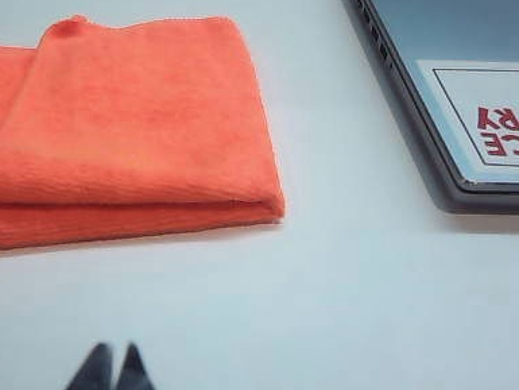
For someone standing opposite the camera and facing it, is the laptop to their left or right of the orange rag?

Left.

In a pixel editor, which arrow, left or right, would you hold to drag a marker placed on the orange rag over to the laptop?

Right.

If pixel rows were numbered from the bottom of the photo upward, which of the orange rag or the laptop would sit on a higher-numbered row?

The laptop.

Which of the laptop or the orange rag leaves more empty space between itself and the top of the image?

The orange rag.

